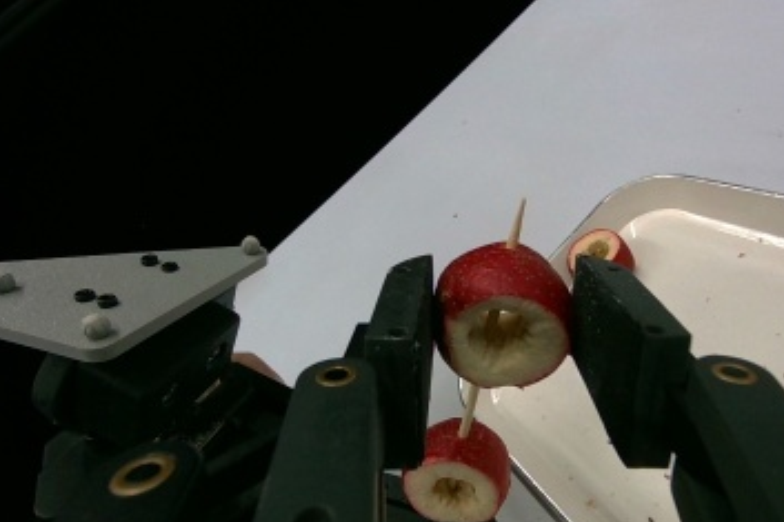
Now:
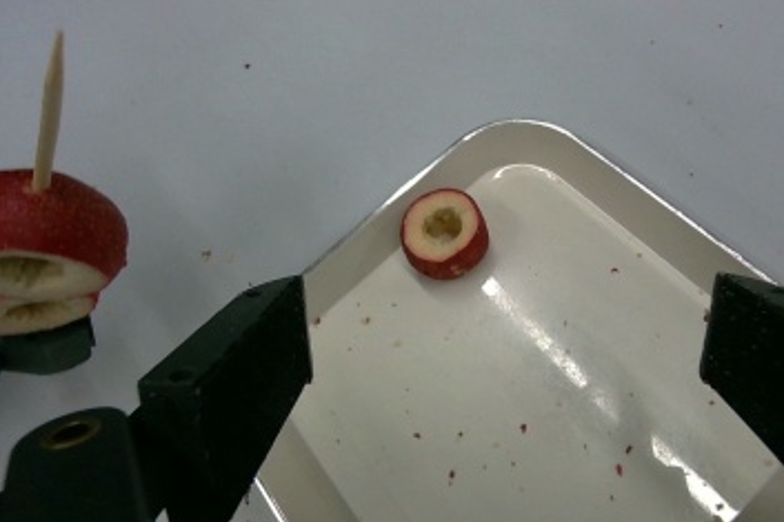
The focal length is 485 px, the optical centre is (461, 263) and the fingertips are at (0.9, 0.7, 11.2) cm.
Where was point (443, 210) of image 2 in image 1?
[594, 243]
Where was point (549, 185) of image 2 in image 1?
[678, 218]
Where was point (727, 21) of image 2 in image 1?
out of view
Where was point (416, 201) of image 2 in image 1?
[574, 243]
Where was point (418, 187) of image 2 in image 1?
[576, 238]
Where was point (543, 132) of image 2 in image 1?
[661, 180]
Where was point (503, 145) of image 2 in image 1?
[636, 199]
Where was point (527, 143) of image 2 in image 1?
[654, 193]
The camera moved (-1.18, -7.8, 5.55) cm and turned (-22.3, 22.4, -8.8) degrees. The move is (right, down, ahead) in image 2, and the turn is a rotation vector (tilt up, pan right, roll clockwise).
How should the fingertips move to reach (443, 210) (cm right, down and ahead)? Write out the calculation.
Same point in image 1: (594, 243)
Lens distortion: small
Without the rotation = (594, 243) rotated by (22.3, -22.4, 8.8) degrees = (419, 50)
Disparity in y = 50 − 210 = -160 px
Pixels from centre = 50 − 263 = -213 px
Depth = (focal length × move down − pixels from centre × move ahead) / disparity = (485 × (-7.8) − (-213) × 5.55) / (-160) = (-3783 − (-1182.15)) / (-160) = -2600.85 / (-160) = 16.3 cm
Right of the camera = (x − centre x) × depth / focal length = (443 − 461) × 16.3 / 485 = -0.6 cm
Down from the camera = (y − centre y) × depth / focal length = (210 − 263) × 16.3 / 485 = -1.8 cm
From the fingertips = (right, down, depth) − fingertips = (-0.6, -1.8, 16.3) − (0.9, 0.7, 11.2) = (-1.5, -2.5, 5.1) cm
Between the fingers? no
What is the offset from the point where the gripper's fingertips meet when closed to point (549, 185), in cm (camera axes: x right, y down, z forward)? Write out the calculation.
Same point in image 1: (678, 218)
Lens distortion: small
Without the rotation = (678, 218) rotated by (22.3, -22.4, 8.8) degrees = (504, 44)
Disparity in y = 44 − 185 = -141 px
Pixels from centre = 44 − 263 = -219 px
Depth = (focal length × move down − pixels from centre × move ahead) / disparity = (485 × (-7.8) − (-219) × 5.55) / (-141) = (-3783 − (-1215.45)) / (-141) = -2567.55 / (-141) = 18.2 cm
Right of the camera = (x − centre x) × depth / focal length = (549 − 461) × 18.2 / 485 = 3.3 cm
Down from the camera = (y − centre y) × depth / focal length = (185 − 263) × 18.2 / 485 = -2.9 cm
From the fingertips = (right, down, depth) − fingertips = (3.3, -2.9, 18.2) − (0.9, 0.7, 11.2) = (2.4, -3.6, 7.0) cm
Between the fingers? no
